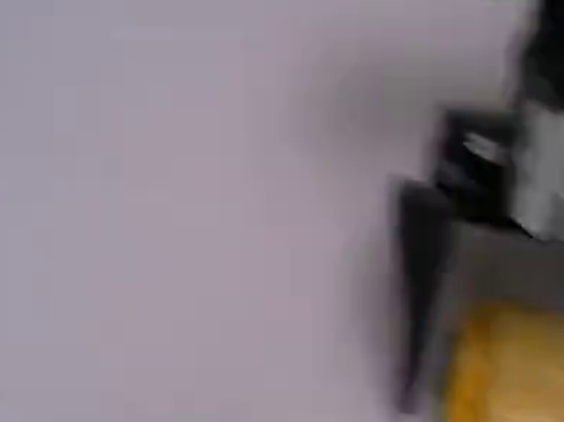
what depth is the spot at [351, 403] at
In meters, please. 0.215 meters
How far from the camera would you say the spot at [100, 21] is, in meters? 0.356 meters
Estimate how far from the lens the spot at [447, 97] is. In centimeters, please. 30.3 centimeters
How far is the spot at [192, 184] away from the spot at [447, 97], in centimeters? 14.2 centimeters
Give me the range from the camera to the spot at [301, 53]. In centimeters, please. 32.9 centimeters
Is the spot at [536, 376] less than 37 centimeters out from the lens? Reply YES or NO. YES
